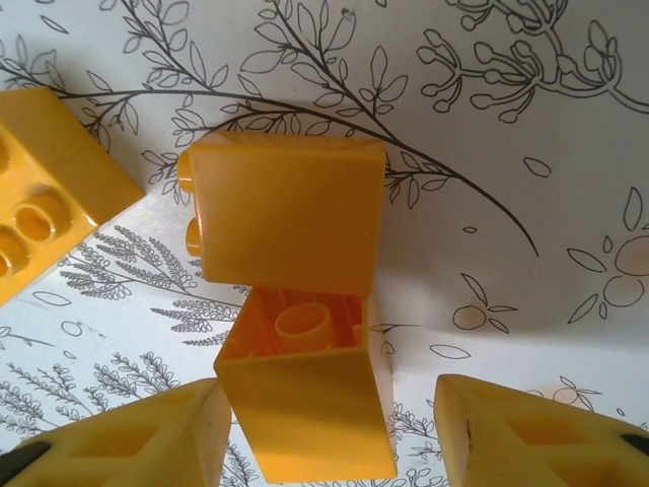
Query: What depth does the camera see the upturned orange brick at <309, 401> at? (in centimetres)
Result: about 8.1 cm
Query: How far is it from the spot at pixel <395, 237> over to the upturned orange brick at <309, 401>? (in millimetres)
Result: about 42 mm
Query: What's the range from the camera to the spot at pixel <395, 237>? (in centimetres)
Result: about 9.7 cm
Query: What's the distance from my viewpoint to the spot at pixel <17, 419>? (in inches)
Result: about 5.7 in
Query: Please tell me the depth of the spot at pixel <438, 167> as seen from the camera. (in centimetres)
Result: about 8.8 cm
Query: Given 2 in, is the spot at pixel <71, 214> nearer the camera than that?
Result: no
